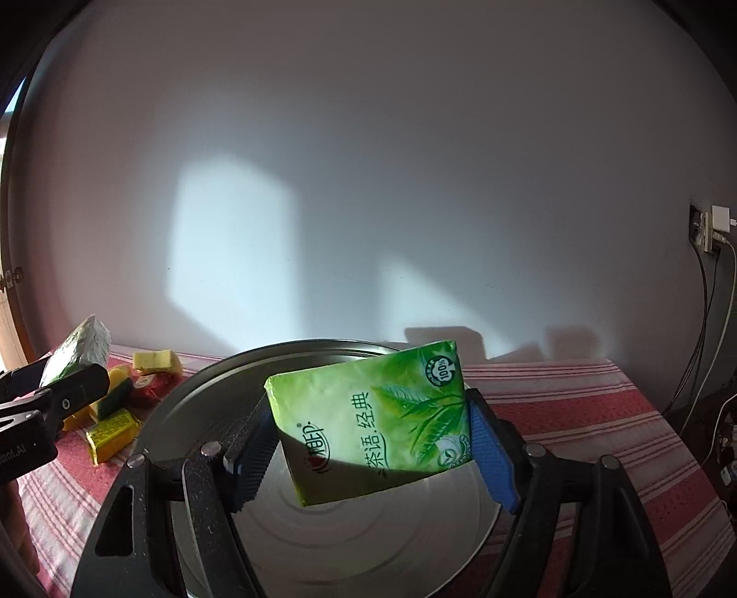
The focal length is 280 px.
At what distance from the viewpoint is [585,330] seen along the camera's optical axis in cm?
34.1

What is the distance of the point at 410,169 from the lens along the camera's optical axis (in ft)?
0.915

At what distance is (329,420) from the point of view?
8.5cm

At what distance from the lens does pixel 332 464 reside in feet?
0.271

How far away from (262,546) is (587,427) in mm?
327

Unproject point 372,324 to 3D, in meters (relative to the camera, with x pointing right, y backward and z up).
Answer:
(0.002, -0.351, -0.012)

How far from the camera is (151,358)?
10.80 inches

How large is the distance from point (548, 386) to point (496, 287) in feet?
0.479

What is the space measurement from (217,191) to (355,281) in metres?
0.212

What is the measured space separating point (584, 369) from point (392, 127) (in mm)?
415

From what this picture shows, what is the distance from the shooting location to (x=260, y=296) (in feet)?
1.128

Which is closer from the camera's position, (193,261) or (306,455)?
(306,455)

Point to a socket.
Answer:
(709, 230)

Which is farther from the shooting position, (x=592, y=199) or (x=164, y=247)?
(x=164, y=247)

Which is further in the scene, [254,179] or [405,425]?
[254,179]

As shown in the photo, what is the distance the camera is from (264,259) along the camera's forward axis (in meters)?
0.325

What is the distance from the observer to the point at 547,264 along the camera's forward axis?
0.309m

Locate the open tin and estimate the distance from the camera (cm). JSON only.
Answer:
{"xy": [350, 542], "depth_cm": 14.9}

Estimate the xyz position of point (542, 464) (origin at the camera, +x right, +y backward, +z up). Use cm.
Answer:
(4.8, -6.1, -4.2)
